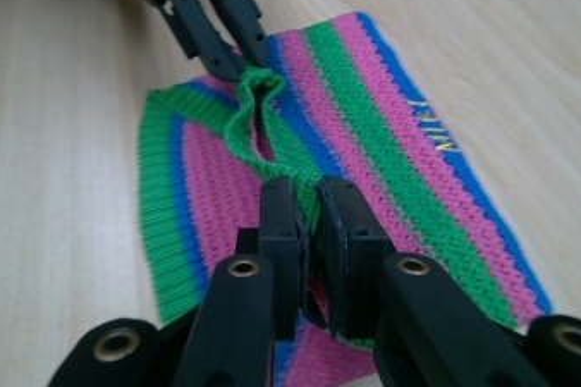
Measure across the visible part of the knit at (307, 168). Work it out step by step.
Physical span ≈ 16.4 cm
Edges: (139, 167), (469, 170)
Span in pixels = √((469 - 139)² + (170 - 167)²) = 330 px
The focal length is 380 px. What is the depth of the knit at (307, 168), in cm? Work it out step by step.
Depth = focal length · physical span / span in pixels = 380 · 16.4 / 330 = 18.9 cm
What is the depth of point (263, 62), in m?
0.162
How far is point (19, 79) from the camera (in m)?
0.214
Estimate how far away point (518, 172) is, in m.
0.195
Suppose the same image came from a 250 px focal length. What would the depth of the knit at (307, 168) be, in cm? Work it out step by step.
Depth = focal length · physical span / span in pixels = 250 · 16.4 / 330 = 12.4 cm
